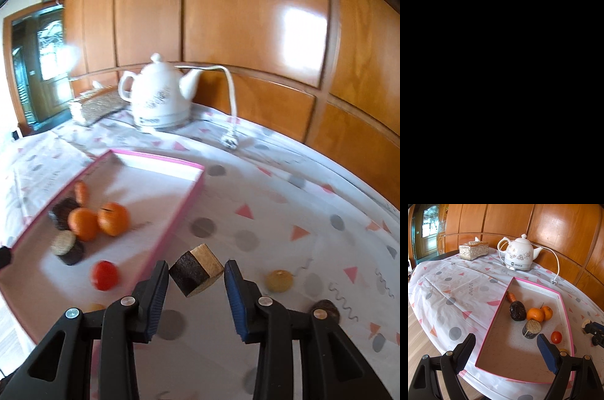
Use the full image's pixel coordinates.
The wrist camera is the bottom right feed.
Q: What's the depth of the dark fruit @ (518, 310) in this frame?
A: About 19.9 cm from the camera.
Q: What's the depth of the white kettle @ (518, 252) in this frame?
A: About 38.6 cm from the camera.
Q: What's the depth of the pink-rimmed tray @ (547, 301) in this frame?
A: About 29.8 cm from the camera.
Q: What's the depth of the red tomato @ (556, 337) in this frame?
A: About 17.2 cm from the camera.
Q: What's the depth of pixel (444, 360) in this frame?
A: About 5.2 cm from the camera.
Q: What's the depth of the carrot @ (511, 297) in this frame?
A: About 24.8 cm from the camera.
